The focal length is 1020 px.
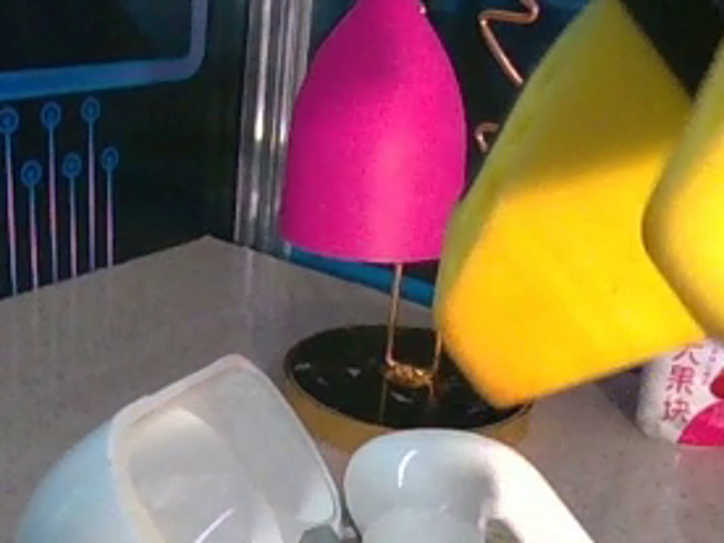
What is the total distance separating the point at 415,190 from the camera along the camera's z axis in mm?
434

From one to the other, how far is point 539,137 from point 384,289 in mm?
714

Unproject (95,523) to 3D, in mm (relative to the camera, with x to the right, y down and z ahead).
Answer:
(-17, 17, 67)

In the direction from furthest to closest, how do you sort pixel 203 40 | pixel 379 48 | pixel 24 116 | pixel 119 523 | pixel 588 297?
pixel 203 40 → pixel 24 116 → pixel 379 48 → pixel 588 297 → pixel 119 523

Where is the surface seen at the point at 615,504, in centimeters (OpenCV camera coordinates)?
(13.7, 12.6, 54.3)

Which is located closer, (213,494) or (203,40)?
(213,494)

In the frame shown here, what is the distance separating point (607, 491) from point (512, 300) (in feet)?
1.490

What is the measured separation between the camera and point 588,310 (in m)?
0.138

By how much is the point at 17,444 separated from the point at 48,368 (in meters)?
0.094

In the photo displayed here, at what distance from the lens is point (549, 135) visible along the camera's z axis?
0.142m

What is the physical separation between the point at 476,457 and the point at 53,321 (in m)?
0.642

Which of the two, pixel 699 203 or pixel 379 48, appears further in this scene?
pixel 379 48

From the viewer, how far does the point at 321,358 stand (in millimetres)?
637

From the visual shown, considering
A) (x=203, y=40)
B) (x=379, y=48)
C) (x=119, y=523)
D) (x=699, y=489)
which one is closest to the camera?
(x=119, y=523)

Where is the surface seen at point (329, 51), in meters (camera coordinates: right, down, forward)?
(-0.013, -0.093, 0.437)

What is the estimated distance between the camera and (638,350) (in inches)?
5.47

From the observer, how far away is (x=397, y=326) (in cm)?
68.6

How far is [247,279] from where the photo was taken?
0.816 metres

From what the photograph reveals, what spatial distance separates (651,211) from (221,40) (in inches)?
31.71

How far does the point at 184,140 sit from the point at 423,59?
0.456 metres

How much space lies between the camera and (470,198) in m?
0.158

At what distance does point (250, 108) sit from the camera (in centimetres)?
89.7

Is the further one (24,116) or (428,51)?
(24,116)
